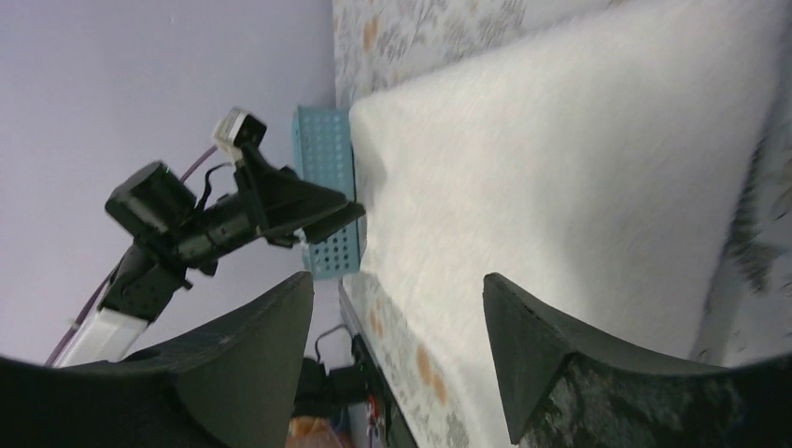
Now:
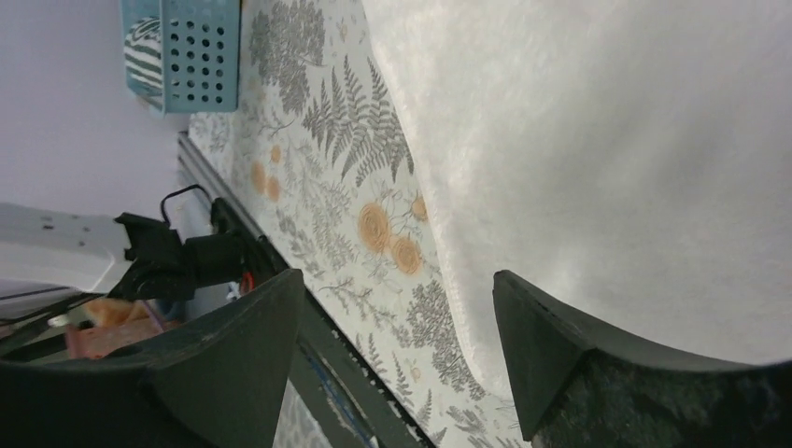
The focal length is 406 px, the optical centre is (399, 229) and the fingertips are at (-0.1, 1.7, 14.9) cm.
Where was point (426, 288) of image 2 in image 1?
[450, 418]
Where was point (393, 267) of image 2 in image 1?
[435, 398]
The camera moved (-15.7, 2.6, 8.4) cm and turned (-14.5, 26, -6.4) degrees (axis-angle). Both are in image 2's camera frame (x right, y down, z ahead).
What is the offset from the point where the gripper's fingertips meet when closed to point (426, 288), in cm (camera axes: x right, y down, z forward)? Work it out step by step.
In image 1: (450, 418)
Lens distortion: small
With the camera's turn undone = (450, 418) rotated by (14.5, -26, 6.4) degrees = (248, 304)
Parallax in x = 248 - 426 = -178 px
Pixels from centre = 248 - 399 = -151 px
Depth = (focal length * move right - pixels from centre * move ahead) / parallax = (406 * (-15.7) - (-151) * 8.4) / (-178) = (-6374.2 - (-1268.4)) / (-178) = -5105.8 / (-178) = 28.7 cm
Right of the camera = (x - centre x) * depth / focal length = (426 - 399) * 28.7 / 406 = 1.9 cm
Down from the camera = (y - centre y) * depth / focal length = (288 - 229) * 28.7 / 406 = 4.2 cm
Offset = (right, down, depth) - fingertips = (1.9, 4.2, 28.7) - (-0.1, 1.7, 14.9) = (2.0, 2.5, 13.8) cm
Between the fingers? no
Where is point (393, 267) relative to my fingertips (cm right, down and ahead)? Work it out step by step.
In image 1: (435, 398)
Lens distortion: small
With the camera's turn undone = (435, 398) rotated by (14.5, -26, 6.4) degrees = (233, 286)
Parallax in x = 233 - 393 = -160 px
Pixels from centre = 233 - 399 = -166 px
Depth = (focal length * move right - pixels from centre * move ahead) / parallax = (406 * (-15.7) - (-166) * 8.4) / (-160) = (-6374.2 - (-1394.4)) / (-160) = -4979.8 / (-160) = 31.1 cm
Right of the camera = (x - centre x) * depth / focal length = (393 - 399) * 31.1 / 406 = -0.5 cm
Down from the camera = (y - centre y) * depth / focal length = (267 - 229) * 31.1 / 406 = 2.9 cm
Offset = (right, down, depth) - fingertips = (-0.5, 2.9, 31.1) - (-0.1, 1.7, 14.9) = (-0.4, 1.2, 16.2) cm
Between the fingers? no
